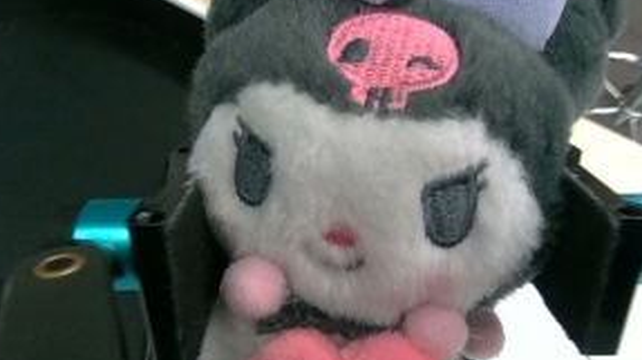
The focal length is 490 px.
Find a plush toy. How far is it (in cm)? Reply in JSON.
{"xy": [399, 77], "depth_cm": 8.4}
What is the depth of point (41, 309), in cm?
6.2
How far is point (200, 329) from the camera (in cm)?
9.0
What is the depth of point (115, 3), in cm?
25.6
